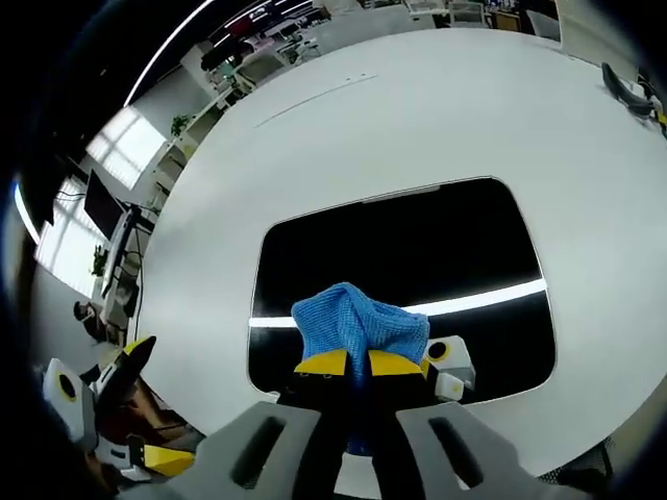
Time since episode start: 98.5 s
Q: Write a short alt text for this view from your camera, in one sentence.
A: A robot gripper holds a blue cloth over a glossy black panel on a white table in an office.
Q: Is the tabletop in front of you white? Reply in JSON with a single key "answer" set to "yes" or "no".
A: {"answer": "yes"}
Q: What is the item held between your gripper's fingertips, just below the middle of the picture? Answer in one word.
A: Cloth
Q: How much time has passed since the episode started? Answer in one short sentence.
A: 98.5 seconds have passed since the episode started.
Q: I want to know how far point 172,172 is from the camera. Tell me briefly.
A: The camera is 309.9 cm from point 172,172.
